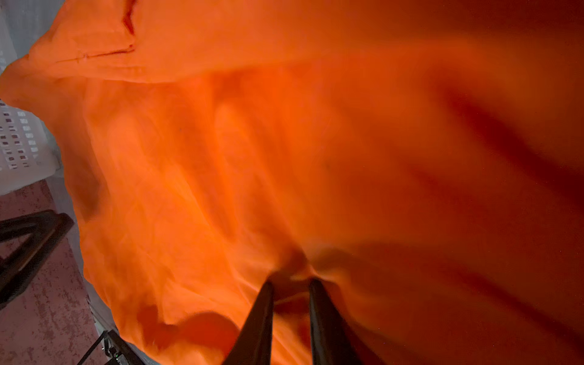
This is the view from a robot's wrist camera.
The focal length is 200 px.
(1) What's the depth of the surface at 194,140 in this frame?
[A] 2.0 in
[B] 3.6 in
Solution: [B] 3.6 in
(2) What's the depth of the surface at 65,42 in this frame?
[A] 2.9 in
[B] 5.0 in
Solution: [B] 5.0 in
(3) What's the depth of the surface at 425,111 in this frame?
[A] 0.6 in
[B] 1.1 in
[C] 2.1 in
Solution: [C] 2.1 in
